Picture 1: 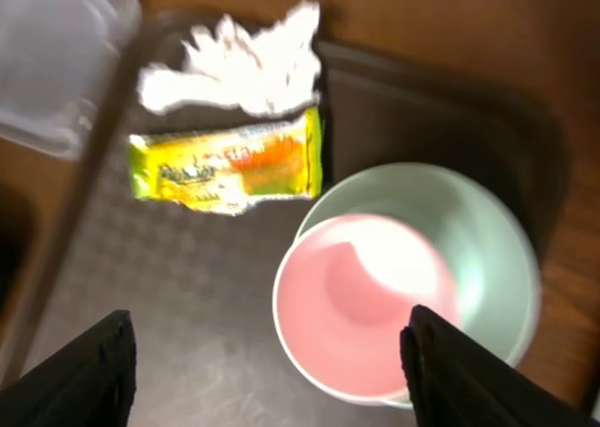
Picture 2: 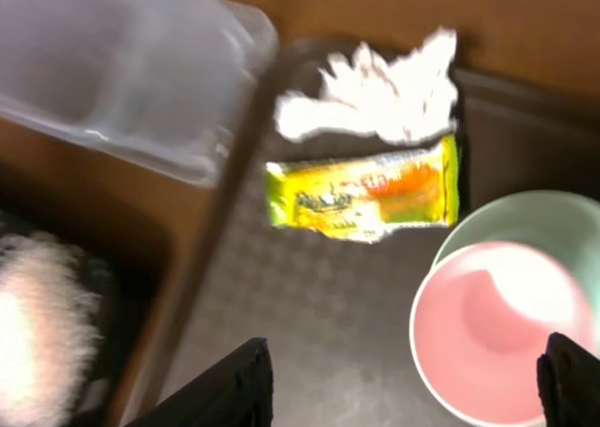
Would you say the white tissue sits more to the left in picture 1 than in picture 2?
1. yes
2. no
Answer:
1.
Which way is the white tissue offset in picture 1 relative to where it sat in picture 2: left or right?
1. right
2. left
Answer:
2.
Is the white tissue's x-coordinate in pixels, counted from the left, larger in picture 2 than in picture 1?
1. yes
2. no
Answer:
1.
